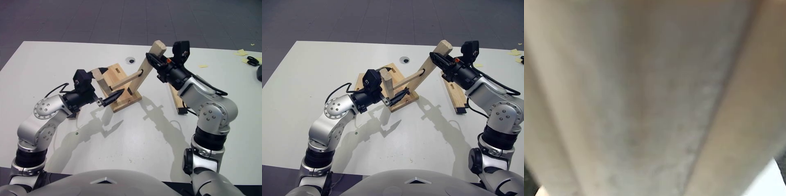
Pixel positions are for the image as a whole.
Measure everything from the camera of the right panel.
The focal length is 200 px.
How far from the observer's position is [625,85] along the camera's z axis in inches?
2.42

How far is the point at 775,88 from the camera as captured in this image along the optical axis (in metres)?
0.062

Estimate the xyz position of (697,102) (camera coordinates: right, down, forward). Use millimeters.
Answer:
(13, 1, 62)

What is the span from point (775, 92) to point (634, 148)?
0.165ft

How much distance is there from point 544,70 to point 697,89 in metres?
0.046

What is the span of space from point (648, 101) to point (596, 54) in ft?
0.066

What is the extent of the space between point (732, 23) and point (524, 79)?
0.063 m

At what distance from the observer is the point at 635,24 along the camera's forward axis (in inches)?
2.68

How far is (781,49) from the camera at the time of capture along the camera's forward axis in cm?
5.9

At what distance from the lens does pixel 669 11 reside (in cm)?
6.4

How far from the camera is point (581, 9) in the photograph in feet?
0.230

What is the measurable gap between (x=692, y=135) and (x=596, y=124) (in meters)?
0.031

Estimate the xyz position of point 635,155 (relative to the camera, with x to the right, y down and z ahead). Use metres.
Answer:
(-0.007, 0.019, 0.068)

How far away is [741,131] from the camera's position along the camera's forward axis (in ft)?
0.241

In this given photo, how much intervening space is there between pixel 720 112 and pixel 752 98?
0.011 meters

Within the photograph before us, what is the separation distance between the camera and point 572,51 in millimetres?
62

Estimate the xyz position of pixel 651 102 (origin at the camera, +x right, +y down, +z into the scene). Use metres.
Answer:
(-0.001, 0.001, 0.062)

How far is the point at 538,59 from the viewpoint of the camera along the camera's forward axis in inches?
2.55
